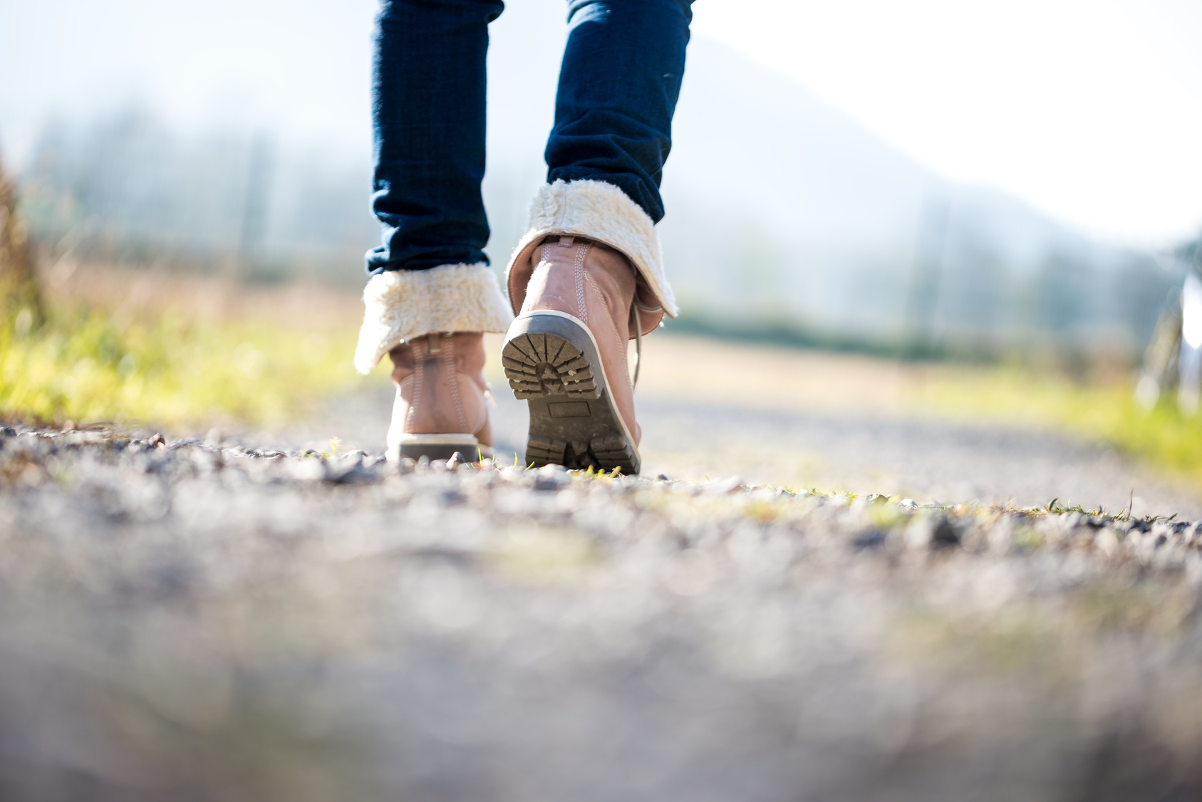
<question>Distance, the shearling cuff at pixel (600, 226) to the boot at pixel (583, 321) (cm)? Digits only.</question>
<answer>6.9</answer>
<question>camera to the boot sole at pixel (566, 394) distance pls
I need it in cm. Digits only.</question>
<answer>80.1</answer>
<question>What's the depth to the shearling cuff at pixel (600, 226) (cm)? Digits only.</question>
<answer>79.4</answer>
